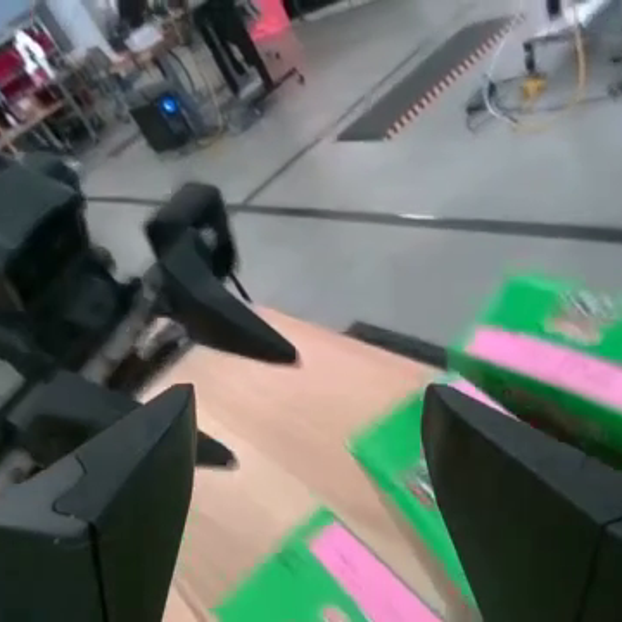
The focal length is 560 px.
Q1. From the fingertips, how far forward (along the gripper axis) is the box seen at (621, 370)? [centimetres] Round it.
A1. 4 cm

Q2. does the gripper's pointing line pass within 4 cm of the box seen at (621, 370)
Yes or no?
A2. no

